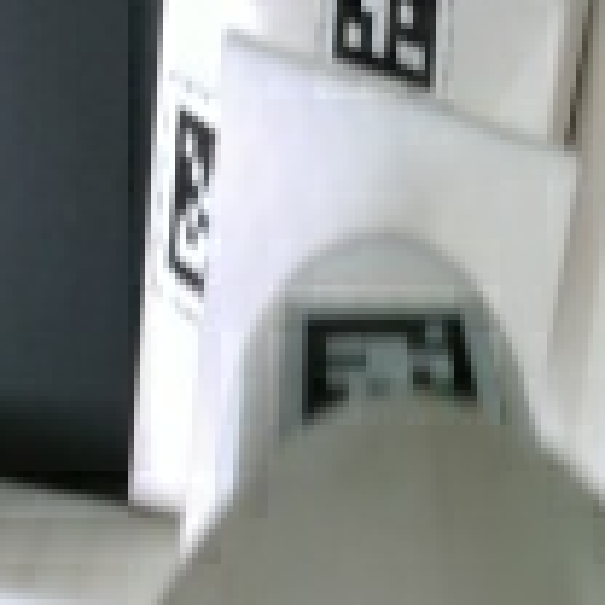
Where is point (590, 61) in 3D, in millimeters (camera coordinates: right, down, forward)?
(58, -28, 183)

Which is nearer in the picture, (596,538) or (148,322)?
(596,538)

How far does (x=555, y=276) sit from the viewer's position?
14.5 cm

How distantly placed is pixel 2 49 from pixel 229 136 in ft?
0.268

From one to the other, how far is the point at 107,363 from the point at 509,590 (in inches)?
6.00

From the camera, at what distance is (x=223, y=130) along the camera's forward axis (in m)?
0.140

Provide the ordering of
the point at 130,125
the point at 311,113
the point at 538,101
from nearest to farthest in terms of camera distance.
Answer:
the point at 311,113 → the point at 538,101 → the point at 130,125

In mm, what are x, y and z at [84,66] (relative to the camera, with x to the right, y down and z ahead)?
(-45, -28, 203)

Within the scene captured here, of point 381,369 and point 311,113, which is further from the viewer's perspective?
point 311,113

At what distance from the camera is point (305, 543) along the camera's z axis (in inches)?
3.00

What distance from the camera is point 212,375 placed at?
14.6 cm

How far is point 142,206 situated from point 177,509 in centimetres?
3.9

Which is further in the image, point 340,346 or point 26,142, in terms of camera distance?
point 26,142

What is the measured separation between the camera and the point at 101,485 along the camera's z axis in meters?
0.220

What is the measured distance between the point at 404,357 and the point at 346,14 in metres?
0.077

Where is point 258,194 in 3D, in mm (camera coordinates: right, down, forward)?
(-6, -9, 142)

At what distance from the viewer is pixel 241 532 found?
0.077 metres

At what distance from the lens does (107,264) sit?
0.690 ft

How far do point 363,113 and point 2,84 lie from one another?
0.315ft

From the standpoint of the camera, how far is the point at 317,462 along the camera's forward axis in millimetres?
79

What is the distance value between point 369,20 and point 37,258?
0.263ft

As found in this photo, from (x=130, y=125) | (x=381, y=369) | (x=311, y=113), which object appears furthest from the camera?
(x=130, y=125)

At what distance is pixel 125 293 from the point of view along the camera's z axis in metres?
0.212
